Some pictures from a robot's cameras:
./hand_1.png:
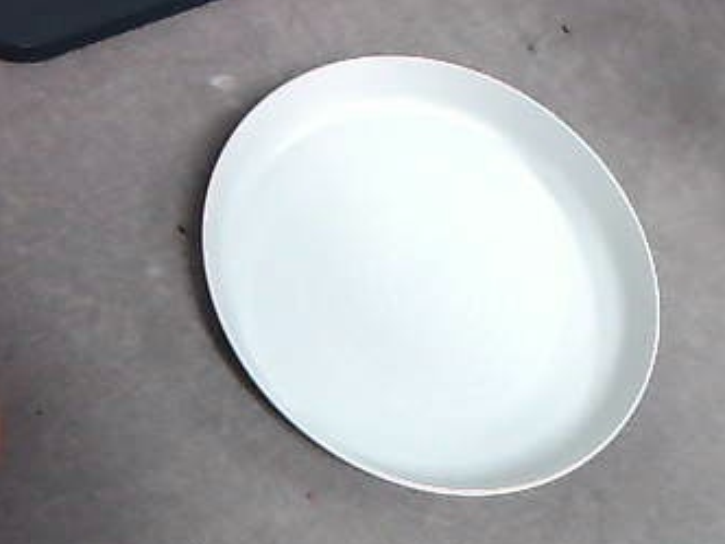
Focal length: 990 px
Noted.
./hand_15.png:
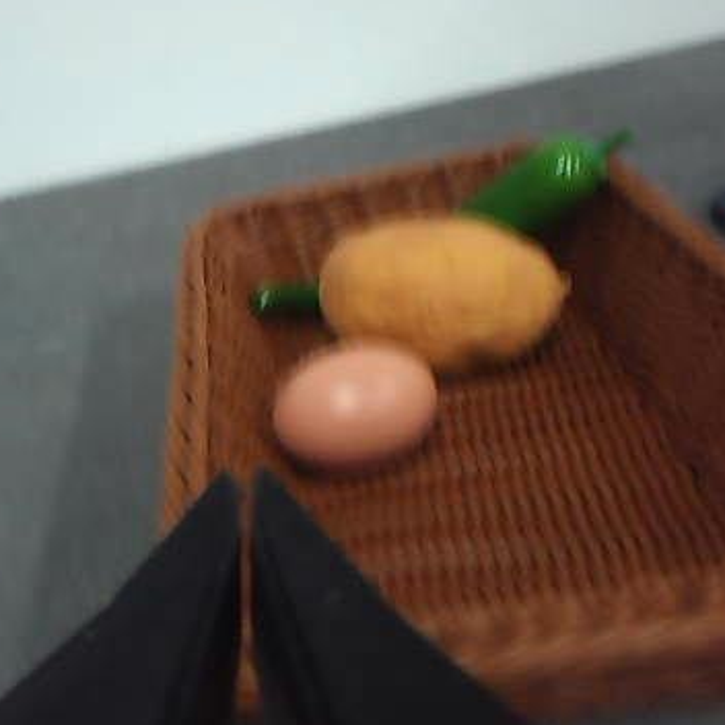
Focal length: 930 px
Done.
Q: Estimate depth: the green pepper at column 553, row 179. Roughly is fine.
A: 396 millimeters
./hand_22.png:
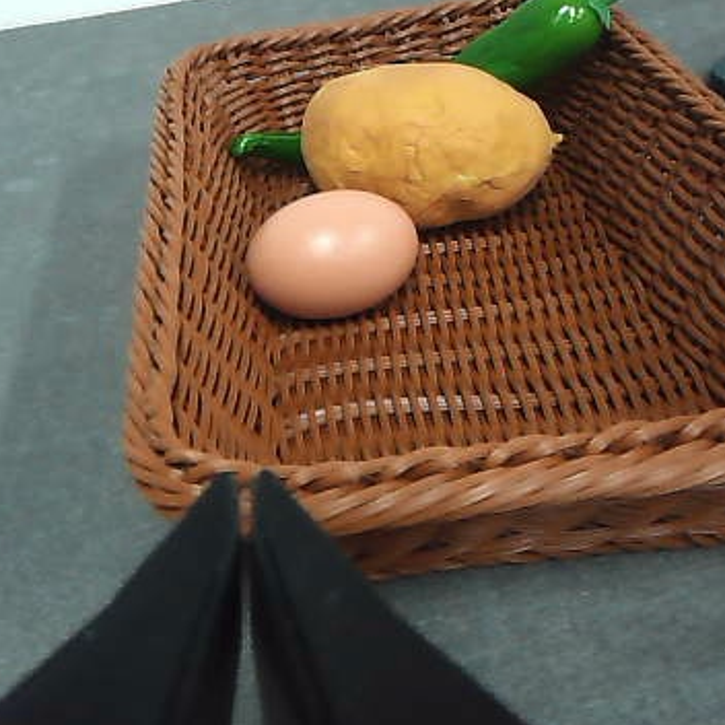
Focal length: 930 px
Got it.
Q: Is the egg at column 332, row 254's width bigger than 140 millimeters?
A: No
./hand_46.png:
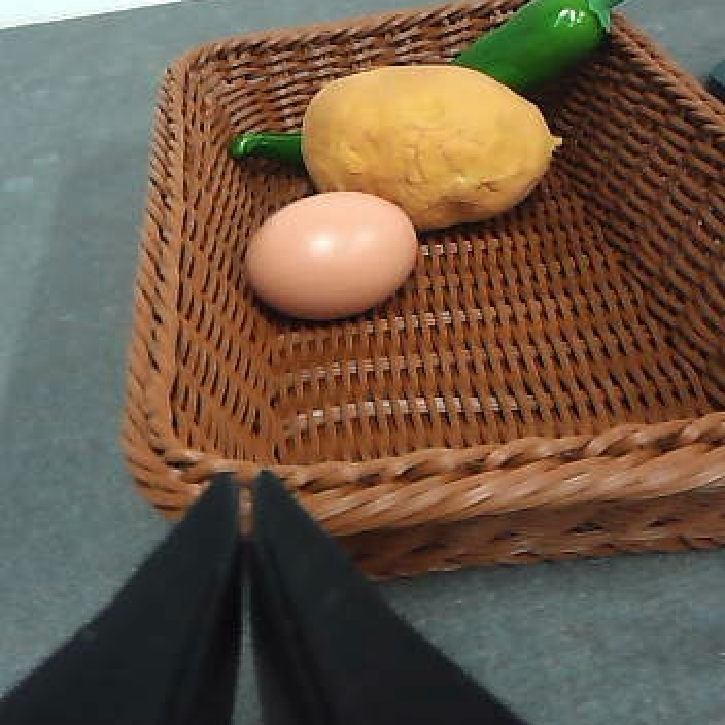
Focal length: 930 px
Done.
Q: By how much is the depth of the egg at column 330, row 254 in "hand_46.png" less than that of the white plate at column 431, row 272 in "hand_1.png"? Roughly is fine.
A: 89 millimeters
